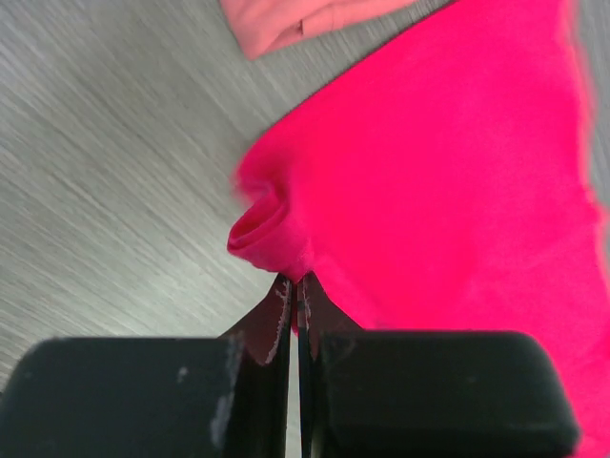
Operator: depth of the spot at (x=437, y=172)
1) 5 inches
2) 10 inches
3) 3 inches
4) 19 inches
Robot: 2
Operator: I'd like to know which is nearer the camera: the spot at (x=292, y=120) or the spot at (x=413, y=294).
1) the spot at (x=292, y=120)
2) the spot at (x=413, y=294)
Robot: 1
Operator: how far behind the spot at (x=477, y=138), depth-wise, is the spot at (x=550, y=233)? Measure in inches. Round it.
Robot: 2 inches
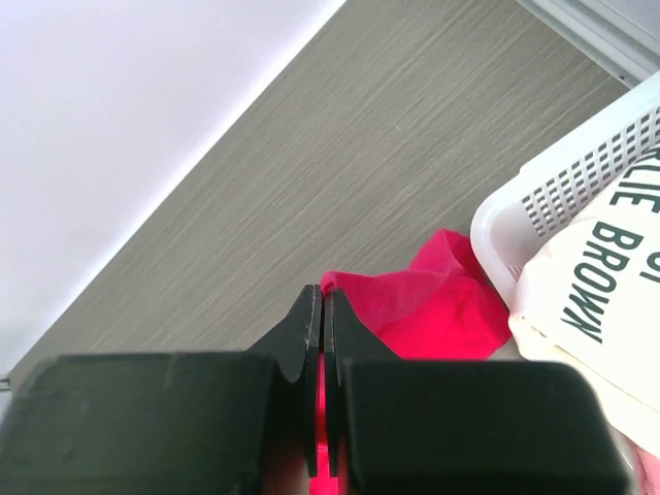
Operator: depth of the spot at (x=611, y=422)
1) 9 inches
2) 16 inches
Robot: 1
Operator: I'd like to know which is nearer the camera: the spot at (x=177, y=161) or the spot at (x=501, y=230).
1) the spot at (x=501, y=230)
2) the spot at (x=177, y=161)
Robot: 1
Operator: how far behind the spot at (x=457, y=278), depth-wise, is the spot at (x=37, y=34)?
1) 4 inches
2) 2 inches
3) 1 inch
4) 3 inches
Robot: 4
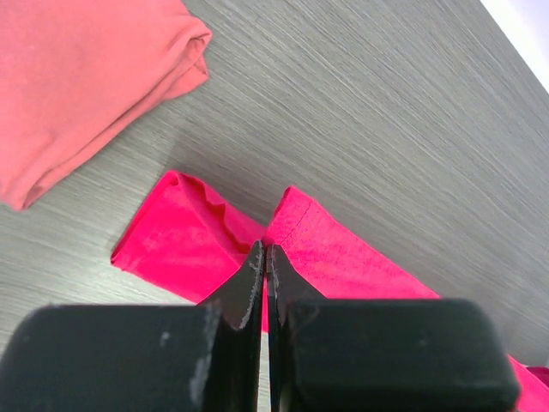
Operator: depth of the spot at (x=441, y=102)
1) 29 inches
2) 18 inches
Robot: 2
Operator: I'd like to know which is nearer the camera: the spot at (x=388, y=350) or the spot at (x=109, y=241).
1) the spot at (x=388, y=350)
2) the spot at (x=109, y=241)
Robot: 1
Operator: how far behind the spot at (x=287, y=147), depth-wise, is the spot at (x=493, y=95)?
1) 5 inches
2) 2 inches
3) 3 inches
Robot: 1
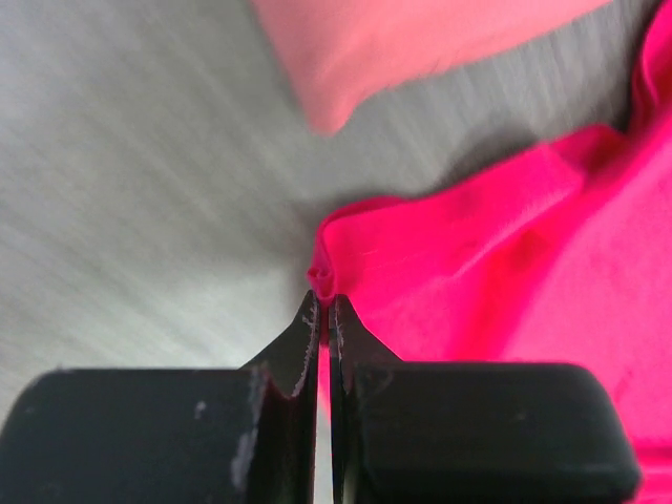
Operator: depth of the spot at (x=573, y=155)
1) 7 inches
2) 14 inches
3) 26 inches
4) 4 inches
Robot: 1
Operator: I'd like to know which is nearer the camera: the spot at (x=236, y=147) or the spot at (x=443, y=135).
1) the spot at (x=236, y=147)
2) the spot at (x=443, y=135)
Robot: 1
